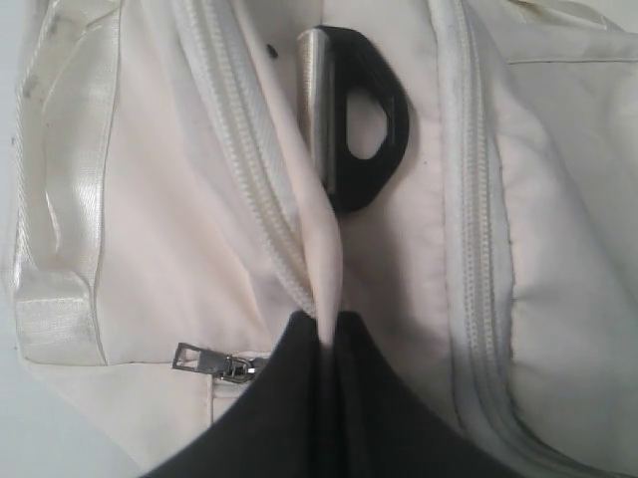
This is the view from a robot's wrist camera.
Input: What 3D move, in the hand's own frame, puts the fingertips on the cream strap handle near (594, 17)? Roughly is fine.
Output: The move is 185 mm right, 81 mm up and 258 mm forward.
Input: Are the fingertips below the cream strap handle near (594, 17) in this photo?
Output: Yes.
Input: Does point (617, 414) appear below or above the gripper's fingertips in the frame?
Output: Point (617, 414) appears below the gripper's fingertips in the frame.
